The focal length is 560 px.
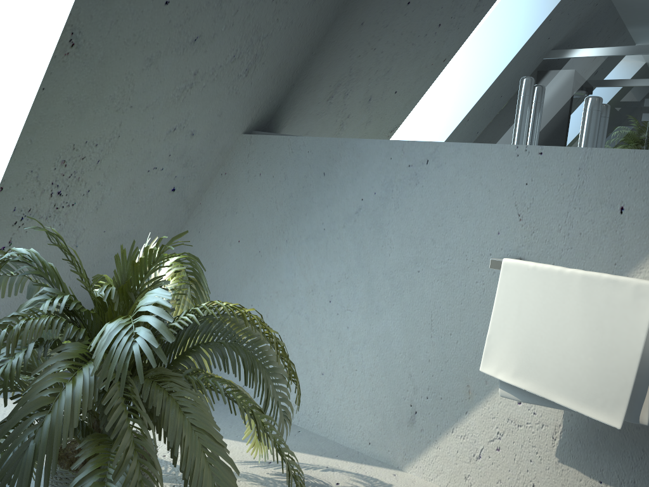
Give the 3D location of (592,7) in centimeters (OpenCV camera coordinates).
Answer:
(86, -75, 180)

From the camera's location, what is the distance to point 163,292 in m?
1.18

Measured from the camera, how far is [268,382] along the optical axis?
5.17ft

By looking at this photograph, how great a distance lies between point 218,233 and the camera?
2.67m

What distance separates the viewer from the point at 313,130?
247 centimetres

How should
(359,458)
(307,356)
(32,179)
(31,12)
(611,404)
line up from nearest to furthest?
(611,404)
(31,12)
(32,179)
(359,458)
(307,356)

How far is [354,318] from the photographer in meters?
2.23

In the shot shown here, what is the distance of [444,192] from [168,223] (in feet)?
4.56

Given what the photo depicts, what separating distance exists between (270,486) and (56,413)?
100 cm

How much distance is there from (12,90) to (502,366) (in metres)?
1.83

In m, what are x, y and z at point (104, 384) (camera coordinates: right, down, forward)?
(-0.45, 0.29, 1.16)

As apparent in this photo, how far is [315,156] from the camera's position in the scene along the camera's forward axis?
7.61 ft

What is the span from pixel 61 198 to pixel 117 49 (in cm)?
66

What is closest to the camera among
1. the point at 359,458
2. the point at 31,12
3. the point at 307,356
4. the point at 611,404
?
the point at 611,404

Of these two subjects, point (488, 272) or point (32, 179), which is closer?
point (488, 272)

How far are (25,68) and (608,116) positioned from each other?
189 centimetres

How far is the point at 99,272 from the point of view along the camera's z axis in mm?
2676

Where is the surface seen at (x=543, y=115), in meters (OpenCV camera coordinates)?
(0.74, -0.43, 1.90)

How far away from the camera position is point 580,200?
1.72 meters

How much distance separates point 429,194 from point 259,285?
35.9 inches

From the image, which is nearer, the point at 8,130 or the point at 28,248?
the point at 8,130

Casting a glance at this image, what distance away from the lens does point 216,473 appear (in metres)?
1.23
